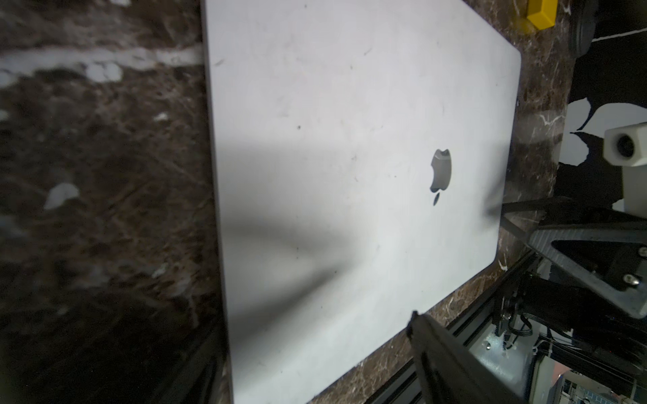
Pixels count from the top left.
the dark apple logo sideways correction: 90 mm right
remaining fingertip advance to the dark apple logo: 96 mm
